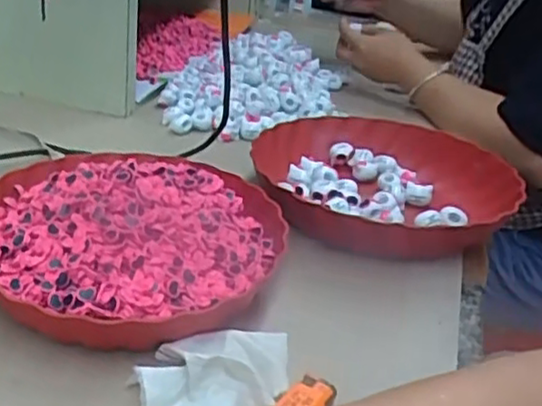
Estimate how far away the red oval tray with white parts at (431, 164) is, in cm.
63.6
